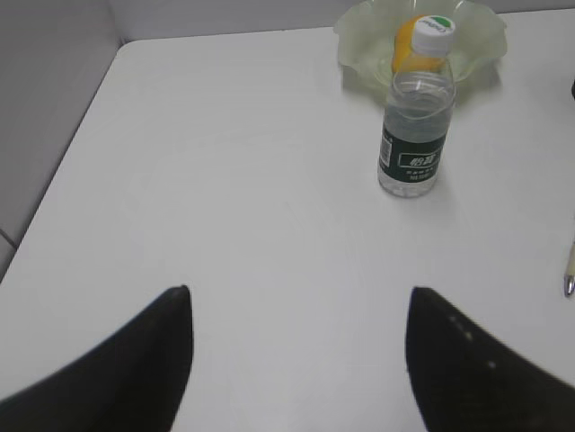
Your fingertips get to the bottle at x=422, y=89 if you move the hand 10.3 cm to the right, 3.1 cm up and 26.4 cm forward.
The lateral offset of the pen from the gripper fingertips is 22.6 cm to the right.
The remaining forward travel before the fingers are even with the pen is 22.0 cm.
